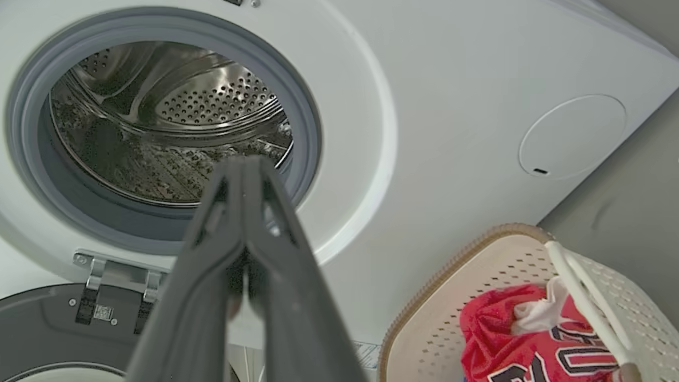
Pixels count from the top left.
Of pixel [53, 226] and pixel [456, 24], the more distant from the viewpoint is pixel [53, 226].
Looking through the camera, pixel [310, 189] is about 23.2 inches away.
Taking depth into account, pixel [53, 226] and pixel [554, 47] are 23.2 inches apart.
